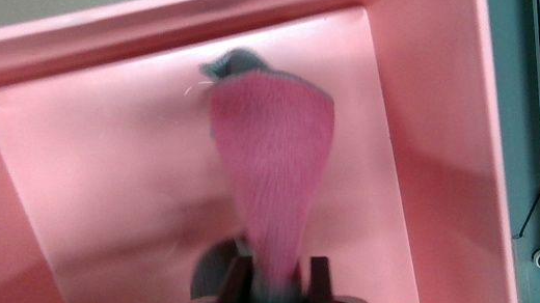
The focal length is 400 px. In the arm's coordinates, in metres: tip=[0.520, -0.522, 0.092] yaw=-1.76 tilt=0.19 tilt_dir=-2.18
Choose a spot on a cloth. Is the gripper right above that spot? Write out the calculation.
Cloth: pixel (276, 161)
Spot straight below the gripper: (282, 277)
Error right in the image ≈ -0.002 m
Error up in the image ≈ 0.051 m
Image right, in the arm's axes = (cos(yaw), sin(yaw)) = (cos(-1.76), sin(-1.76)) = (-0.188, -0.982)
Image up, in the arm's axes = (-sin(yaw), cos(yaw)) = (0.982, -0.188)
Move = error right × image right + error up × image up = -0.002 × (-0.188, -0.982) + 0.051 × (0.982, -0.188) = (0.050, -0.008) m
Target = tip + move = (0.520, -0.522) + (0.050, -0.008) = (0.570, -0.530) m
Distance to move = √(0.050² + (-0.008)²) = 0.051 m
Lined up (within 0.02 m)? 0.051 ≥ 0.02, so no
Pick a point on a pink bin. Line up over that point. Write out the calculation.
Pink bin: pixel (471, 89)
Spot straight below the gripper: (282, 277)
Error right in the image ≈ 0.080 m
Error up in the image ≈ 0.074 m
Image right, in the arm's axes = (cos(yaw), sin(yaw)) = (cos(-1.76), sin(-1.76)) = (-0.188, -0.982)
Image up, in the arm's axes = (-sin(yaw), cos(yaw)) = (0.982, -0.188)
Move = error right × image right + error up × image up = 0.080 × (-0.188, -0.982) + 0.074 × (0.982, -0.188) = (0.058, -0.092) m
Target = tip + move = (0.520, -0.522) + (0.058, -0.092) = (0.578, -0.614) m
Distance to move = √(0.058² + (-0.092)²) = 0.109 m
Lined up already (within 0.02 m)? 0.109 ≥ 0.02, so no
